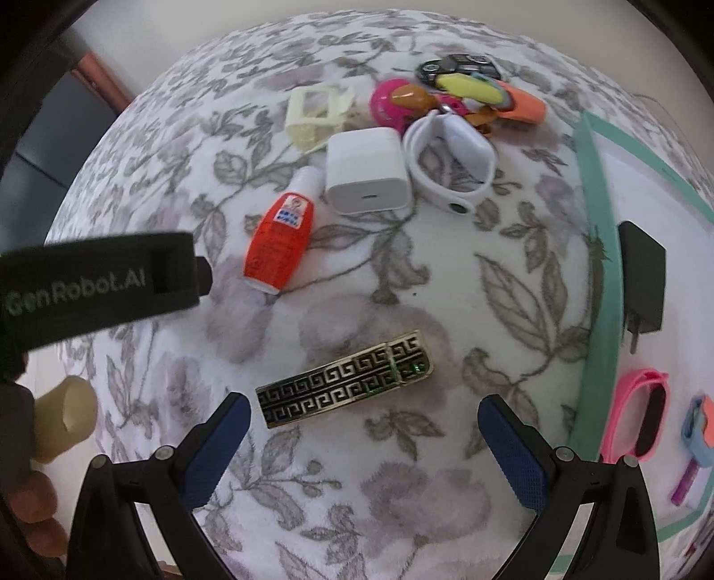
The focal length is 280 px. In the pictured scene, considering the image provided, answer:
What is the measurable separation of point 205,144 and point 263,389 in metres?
0.224

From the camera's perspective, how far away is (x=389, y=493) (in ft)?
0.369

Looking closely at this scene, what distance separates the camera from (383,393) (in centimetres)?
12.4

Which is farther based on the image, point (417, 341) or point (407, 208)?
point (407, 208)

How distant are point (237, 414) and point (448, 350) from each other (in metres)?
0.097

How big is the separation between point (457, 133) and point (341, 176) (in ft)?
0.224

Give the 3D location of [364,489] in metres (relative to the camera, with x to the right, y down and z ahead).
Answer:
(0.001, 0.085, 0.115)

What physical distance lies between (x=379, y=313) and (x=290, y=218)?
0.214 ft

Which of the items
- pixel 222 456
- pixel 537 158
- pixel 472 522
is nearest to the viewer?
pixel 222 456

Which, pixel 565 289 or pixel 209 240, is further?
pixel 209 240

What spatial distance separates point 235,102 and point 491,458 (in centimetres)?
35.2

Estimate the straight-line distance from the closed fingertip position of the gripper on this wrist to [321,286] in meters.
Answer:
0.056

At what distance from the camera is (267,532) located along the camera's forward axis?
113mm

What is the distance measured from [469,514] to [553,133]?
26.2cm

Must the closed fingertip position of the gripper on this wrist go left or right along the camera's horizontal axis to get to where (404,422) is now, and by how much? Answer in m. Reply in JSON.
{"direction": "right", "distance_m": 0.018}

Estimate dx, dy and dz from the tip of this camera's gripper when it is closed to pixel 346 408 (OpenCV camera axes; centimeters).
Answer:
(-0.8, 0.8, -0.5)

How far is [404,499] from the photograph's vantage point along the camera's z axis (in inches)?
4.36

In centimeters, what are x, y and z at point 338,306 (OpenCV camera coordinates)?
(-1.2, -0.4, 13.5)

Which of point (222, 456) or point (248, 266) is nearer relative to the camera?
point (222, 456)

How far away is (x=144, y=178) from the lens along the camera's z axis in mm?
196

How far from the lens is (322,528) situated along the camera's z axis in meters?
0.112

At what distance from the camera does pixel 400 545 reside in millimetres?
104

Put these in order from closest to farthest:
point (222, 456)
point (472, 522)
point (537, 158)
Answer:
point (222, 456) < point (472, 522) < point (537, 158)

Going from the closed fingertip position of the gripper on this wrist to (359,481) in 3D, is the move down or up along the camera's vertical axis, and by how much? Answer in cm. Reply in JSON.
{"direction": "down", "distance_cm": 4.4}

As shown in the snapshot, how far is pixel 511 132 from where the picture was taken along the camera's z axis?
14.3 cm

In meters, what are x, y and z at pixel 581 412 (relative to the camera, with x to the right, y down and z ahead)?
(0.112, 0.050, 0.100)

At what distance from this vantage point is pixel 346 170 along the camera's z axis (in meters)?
0.123
